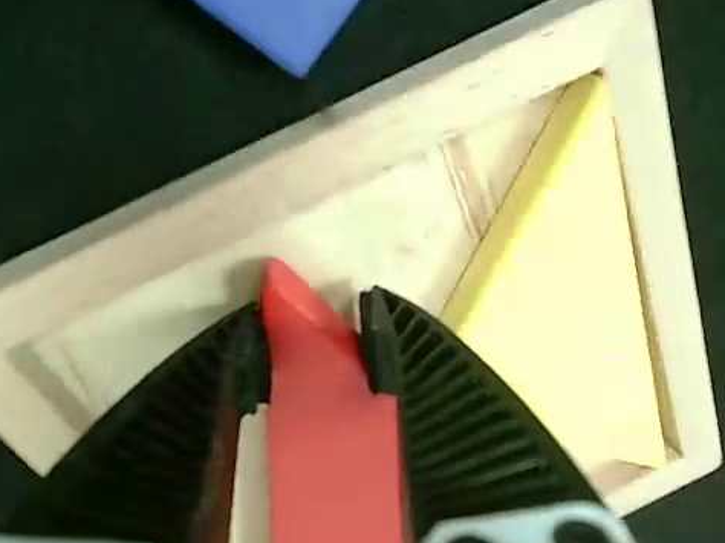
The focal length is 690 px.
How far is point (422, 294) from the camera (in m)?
0.142
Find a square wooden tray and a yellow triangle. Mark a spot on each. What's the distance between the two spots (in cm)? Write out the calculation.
Square wooden tray: pixel (380, 191), depth ≈ 12.8 cm
Yellow triangle: pixel (546, 303), depth ≈ 14.4 cm
Gap across the image ≈ 4.2 cm
Depth gap = 14.4 - 12.8 = 1.6 cm
Total distance = √(gap across the image² + depth gap²) = √(4.2² + 1.6²) = 4.5 cm
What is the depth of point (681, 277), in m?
0.150
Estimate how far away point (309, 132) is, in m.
0.113
